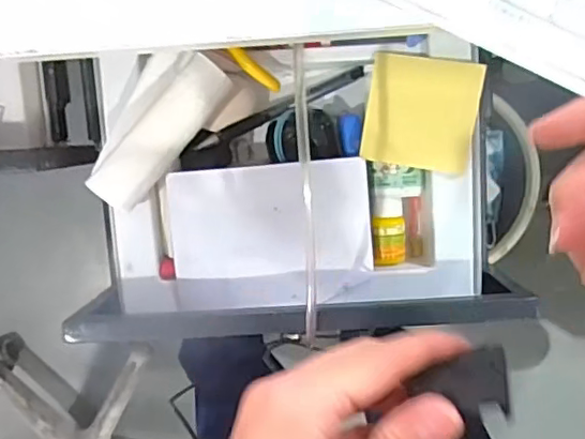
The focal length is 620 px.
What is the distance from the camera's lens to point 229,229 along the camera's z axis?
1.455ft

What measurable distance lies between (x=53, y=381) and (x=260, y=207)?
3.152 feet

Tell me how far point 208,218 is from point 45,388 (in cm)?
94.8

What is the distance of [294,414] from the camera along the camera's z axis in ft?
0.68

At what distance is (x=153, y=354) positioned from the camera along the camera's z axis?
1.11m

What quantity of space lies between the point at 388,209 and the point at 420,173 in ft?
0.12

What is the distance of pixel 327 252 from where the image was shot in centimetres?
45.0

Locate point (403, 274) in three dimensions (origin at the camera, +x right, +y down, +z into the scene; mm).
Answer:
(81, 40, 448)

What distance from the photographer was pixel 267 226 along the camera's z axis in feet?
1.45

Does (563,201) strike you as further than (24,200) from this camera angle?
No

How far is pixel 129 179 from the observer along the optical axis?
41.3 cm

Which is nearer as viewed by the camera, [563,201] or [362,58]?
[563,201]

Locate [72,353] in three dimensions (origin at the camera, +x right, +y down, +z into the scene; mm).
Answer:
(-438, 267, 1223)

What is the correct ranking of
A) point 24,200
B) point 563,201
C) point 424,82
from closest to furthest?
point 563,201 → point 424,82 → point 24,200

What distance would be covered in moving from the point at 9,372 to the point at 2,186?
0.36m

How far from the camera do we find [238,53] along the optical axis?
419 mm

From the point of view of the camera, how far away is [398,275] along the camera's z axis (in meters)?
0.45

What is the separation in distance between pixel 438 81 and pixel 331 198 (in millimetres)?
111

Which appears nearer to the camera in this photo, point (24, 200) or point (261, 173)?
point (261, 173)

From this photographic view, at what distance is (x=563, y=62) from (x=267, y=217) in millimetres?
222

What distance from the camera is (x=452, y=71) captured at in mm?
427

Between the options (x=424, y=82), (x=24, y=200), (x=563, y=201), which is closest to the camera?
(x=563, y=201)

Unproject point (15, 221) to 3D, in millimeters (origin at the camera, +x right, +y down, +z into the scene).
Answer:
(-518, 3, 1151)
